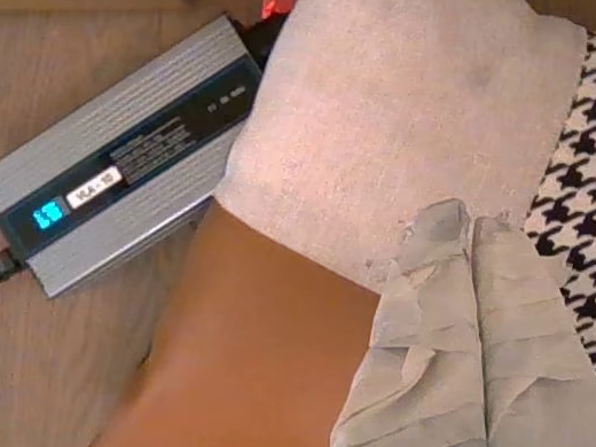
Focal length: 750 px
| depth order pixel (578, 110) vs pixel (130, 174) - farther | pixel (130, 174) |
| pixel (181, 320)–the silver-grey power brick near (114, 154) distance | 0.131 m |
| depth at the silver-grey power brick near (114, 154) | 0.530 m |
